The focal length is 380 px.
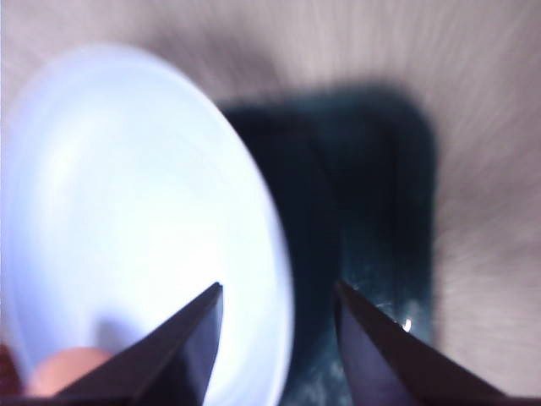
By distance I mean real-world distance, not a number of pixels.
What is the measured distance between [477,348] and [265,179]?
0.357ft

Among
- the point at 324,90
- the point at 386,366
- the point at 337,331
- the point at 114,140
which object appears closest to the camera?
the point at 386,366

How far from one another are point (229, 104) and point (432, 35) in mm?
93

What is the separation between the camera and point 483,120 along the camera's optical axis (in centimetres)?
13.8

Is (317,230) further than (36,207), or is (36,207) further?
(36,207)

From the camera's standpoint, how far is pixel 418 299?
149 mm

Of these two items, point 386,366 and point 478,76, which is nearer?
point 386,366

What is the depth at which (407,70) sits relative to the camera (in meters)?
0.15

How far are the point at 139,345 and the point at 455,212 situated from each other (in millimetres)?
117

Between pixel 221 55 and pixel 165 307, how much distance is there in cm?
13.4

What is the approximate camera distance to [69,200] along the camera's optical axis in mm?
226

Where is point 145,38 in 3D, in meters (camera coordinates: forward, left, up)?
(0.211, 0.073, 0.090)

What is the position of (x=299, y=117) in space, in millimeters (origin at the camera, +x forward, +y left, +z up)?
(168, -10, 37)

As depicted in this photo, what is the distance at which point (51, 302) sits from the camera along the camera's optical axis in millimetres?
239

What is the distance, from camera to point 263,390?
0.16 metres

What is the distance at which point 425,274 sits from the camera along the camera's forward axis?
0.488ft

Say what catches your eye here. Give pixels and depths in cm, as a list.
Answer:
- egg [68, 372]: 18.8 cm

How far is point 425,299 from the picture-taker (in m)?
0.15
